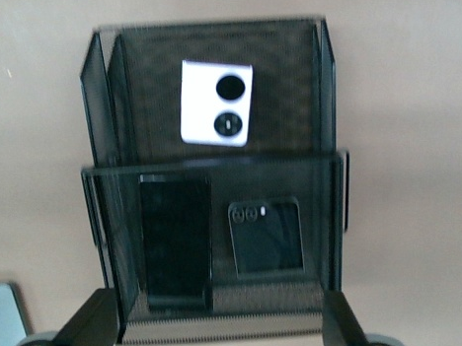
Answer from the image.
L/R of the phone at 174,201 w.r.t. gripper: left
